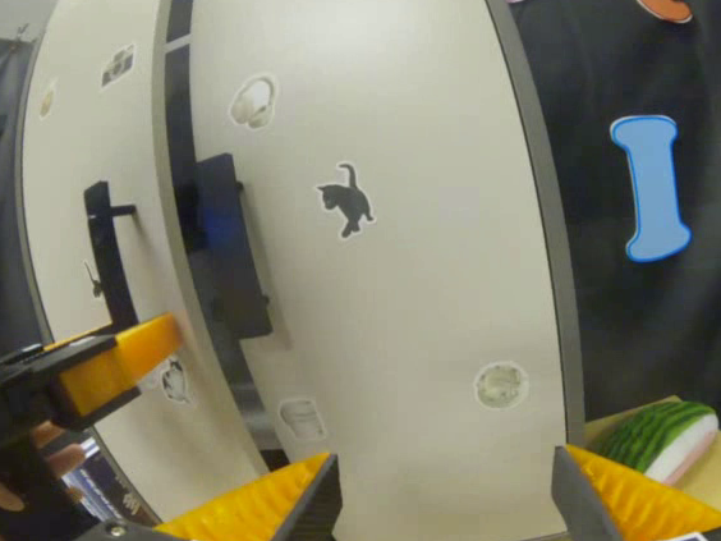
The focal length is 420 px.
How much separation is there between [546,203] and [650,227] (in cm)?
46.2

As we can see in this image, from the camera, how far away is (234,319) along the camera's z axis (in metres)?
0.290

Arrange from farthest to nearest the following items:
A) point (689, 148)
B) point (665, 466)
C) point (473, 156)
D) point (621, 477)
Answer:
point (689, 148) > point (665, 466) > point (473, 156) > point (621, 477)

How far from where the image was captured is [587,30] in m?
0.526

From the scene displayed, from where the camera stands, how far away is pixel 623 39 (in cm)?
51.2

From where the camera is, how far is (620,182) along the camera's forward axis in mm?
562

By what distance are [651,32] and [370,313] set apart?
779 millimetres

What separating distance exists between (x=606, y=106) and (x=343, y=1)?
0.515m

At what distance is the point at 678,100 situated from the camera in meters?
0.506

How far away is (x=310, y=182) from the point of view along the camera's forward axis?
29.9 cm

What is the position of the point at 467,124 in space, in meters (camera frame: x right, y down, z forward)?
(0.072, -0.120, 0.268)

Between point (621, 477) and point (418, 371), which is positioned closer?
point (621, 477)

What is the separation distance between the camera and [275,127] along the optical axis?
0.974 ft

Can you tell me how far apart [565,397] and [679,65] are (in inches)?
28.61

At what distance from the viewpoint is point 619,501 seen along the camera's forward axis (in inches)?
3.22

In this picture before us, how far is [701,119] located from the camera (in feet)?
1.635

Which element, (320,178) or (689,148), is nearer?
(320,178)

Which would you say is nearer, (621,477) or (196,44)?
(621,477)

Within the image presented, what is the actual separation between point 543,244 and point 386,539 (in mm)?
382

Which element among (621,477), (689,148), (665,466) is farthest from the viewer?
(689,148)

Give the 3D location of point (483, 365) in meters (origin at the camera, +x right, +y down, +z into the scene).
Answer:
(0.094, 0.083, 0.296)

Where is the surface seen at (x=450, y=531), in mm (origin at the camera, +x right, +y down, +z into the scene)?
(80, 310, 338)

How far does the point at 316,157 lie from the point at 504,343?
8.37 inches
